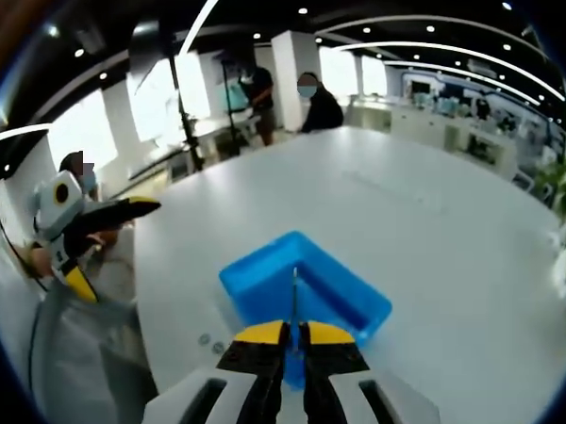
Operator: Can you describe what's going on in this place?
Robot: A gripper with yellow-tipped fingers is held over a blue tray on a big white table, and a similar gripper is visible at the left. A few people are around the far side and left of the table in a bright, office-like room. Behind them are windows, counters and a dark ceiling with strips of light.
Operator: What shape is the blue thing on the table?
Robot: It is roughly rectangular with rounded corners and raised edges.
Operator: Is the spot at pixel 215,97 nearer the camera than the spot at 273,277, or is it the reverse? Answer in a sentence.
Robot: It's the spot at 273,277.
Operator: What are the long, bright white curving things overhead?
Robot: Ceiling lights
